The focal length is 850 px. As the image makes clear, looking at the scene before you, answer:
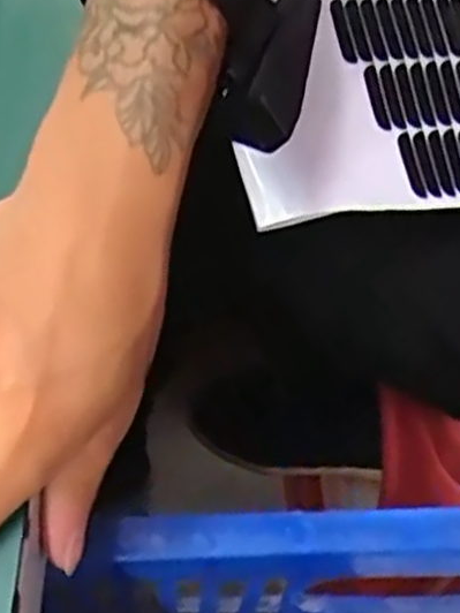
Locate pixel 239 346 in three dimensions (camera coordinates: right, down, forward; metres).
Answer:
(0.007, 0.031, 0.660)

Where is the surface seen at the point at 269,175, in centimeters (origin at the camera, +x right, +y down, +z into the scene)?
(1.8, -6.2, 40.8)

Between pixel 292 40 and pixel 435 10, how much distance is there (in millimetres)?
157

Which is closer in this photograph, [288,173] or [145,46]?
[145,46]

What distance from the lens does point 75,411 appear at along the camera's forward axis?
26.5 centimetres

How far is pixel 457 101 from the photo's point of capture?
462 millimetres

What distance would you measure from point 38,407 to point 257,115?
0.507ft

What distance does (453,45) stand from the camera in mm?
470

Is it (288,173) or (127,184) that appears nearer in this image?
(127,184)

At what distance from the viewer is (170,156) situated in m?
0.291

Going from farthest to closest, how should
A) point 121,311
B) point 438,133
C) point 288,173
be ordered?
point 438,133 > point 288,173 > point 121,311

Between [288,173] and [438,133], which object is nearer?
[288,173]

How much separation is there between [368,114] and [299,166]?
2.30 inches

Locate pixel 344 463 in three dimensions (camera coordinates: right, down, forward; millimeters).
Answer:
(115, 160, 864)

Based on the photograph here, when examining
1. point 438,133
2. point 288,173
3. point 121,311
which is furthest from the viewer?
point 438,133

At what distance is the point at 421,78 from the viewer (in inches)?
18.06

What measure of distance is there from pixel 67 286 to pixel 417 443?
414 millimetres

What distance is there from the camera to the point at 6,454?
0.257m

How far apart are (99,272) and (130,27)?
0.089m

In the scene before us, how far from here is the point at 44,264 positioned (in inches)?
10.80

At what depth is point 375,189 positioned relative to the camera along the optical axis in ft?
1.400

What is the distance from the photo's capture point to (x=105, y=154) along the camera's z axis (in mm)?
287
